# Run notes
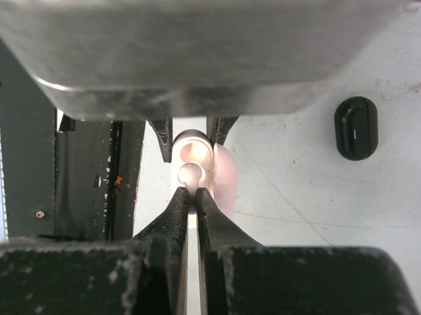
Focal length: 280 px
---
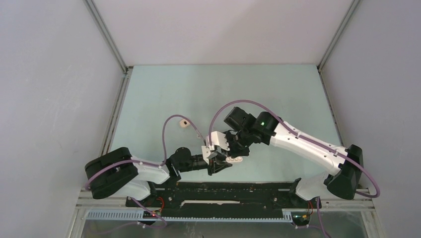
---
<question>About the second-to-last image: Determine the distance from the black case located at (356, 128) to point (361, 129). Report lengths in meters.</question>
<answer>0.006 m</answer>
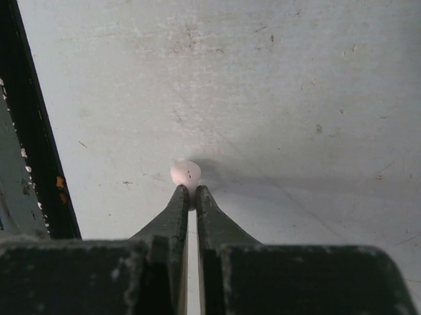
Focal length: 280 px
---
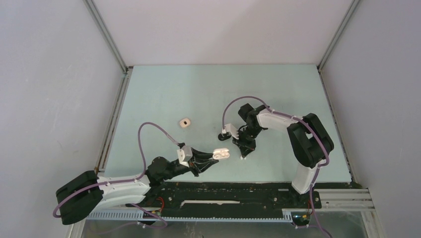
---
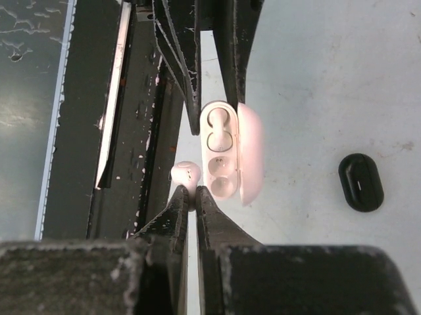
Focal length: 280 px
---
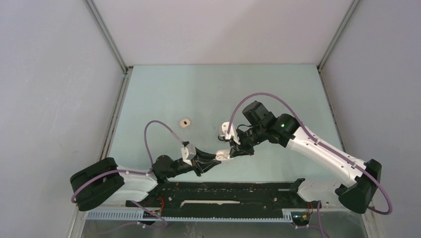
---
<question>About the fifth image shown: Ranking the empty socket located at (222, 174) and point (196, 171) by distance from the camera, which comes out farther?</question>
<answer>The empty socket located at (222, 174)</answer>
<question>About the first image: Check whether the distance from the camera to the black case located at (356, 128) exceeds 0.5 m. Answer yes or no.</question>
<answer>No</answer>
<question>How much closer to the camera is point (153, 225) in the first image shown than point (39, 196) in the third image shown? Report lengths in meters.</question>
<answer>0.129 m</answer>
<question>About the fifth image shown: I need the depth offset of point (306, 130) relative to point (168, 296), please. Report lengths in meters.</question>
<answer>0.289 m</answer>
